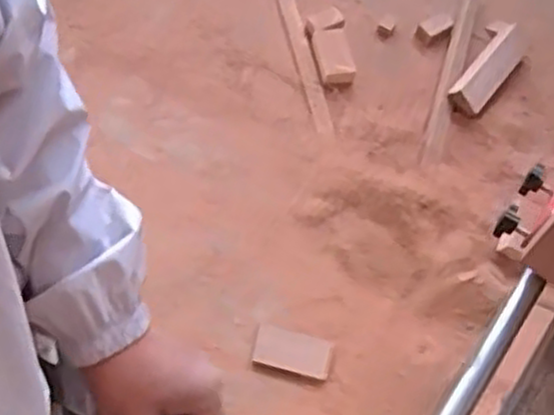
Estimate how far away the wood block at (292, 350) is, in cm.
146.4
